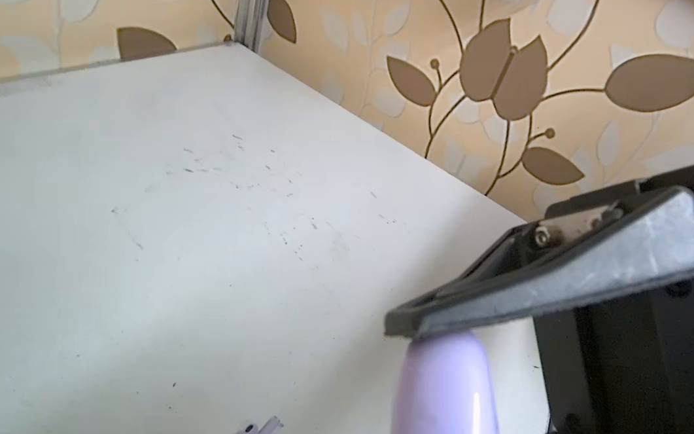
In this image, the depth of the spot at (680, 313) is roughly 0.102 metres.
In this image, the depth of the spot at (685, 256) is roughly 0.091 metres.
In this image, the depth of the spot at (389, 218) is roughly 0.606 metres.
In this image, the depth of the spot at (10, 397) is roughly 0.356 metres.
In this image, the depth of the spot at (504, 148) is roughly 0.738 metres.
In this image, the depth of the spot at (48, 421) is roughly 0.348 metres.
